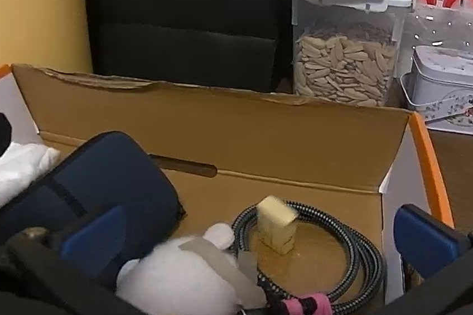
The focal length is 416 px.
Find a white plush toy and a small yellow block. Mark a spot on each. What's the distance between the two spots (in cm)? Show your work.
White plush toy: at (182, 276), depth ≈ 15.9 cm
Small yellow block: at (277, 223), depth ≈ 22.0 cm
Difference across the image ≈ 4.2 cm
Depth difference = 22.0 - 15.9 = 6.1 cm
Straight-line distance = √(difference across the image² + depth difference²) = √(4.2² + 6.1²) = 7.4 cm
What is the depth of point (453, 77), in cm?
35.7
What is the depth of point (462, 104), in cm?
36.2
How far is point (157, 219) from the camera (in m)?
0.224
